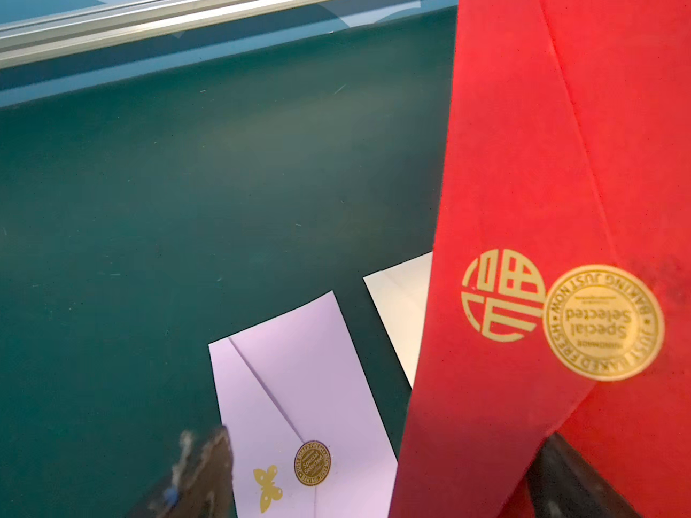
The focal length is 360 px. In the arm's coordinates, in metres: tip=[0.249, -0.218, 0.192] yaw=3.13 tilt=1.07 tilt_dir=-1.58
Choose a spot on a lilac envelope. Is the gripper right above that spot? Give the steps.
Lilac envelope: pixel (295, 403)
Going straight down, the gripper lands at: (380, 466)
Error right in the image ≈ -0.062 m
Error up in the image ≈ 0.037 m
Image right, in the arm's axes = (cos(yaw), sin(yaw)) = (cos(3.13), sin(3.13)) = (-1.000, 0.012)
Image up, in the arm's axes = (-sin(yaw), cos(yaw)) = (-0.012, -1.000)
Move = error right × image right + error up × image up = -0.062 × (-1.000, 0.012) + 0.037 × (-0.012, -1.000) = (0.062, -0.038) m
Goal = tip + move = (0.249, -0.218) + (0.062, -0.038) = (0.311, -0.256) m
Length of the move = √(0.062² + (-0.038)²) = 0.073 m
Lined up (within 0.02 m)? 0.073 ≥ 0.02, so no
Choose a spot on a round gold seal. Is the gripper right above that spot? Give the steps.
Round gold seal: pixel (604, 322)
Going straight down, the gripper lands at: (380, 466)
Error right in the image ≈ 0.052 m
Error up in the image ≈ 0.018 m
Image right, in the arm's axes = (cos(yaw), sin(yaw)) = (cos(3.13), sin(3.13)) = (-1.000, 0.012)
Image up, in the arm's axes = (-sin(yaw), cos(yaw)) = (-0.012, -1.000)
Move = error right × image right + error up × image up = 0.052 × (-1.000, 0.012) + 0.018 × (-0.012, -1.000) = (-0.052, -0.017) m
Goal = tip + move = (0.249, -0.218) + (-0.052, -0.017) = (0.197, -0.235) m
Length of the move = √((-0.052)² + (-0.017)²) = 0.055 m
Lined up (within 0.02 m)? 0.055 ≥ 0.02, so no
